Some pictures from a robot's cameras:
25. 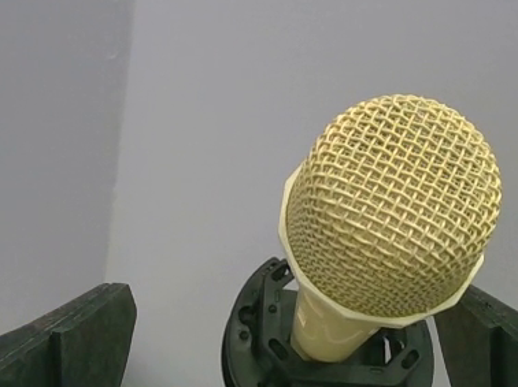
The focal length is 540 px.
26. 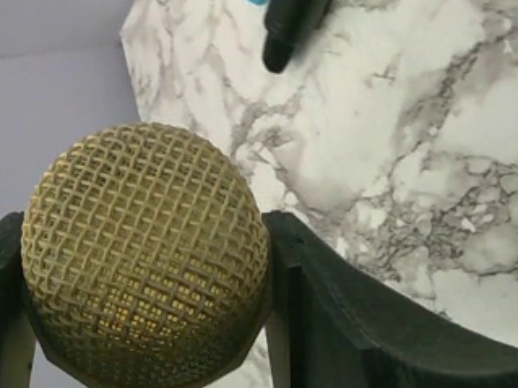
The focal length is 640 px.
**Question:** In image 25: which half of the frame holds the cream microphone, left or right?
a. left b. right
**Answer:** b. right

